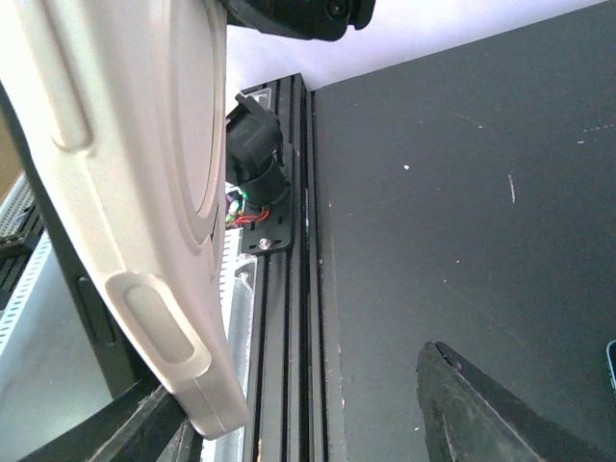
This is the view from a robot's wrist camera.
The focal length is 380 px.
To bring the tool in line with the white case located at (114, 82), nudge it left.
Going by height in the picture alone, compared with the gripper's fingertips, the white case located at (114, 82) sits higher.
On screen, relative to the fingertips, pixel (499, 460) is lower.
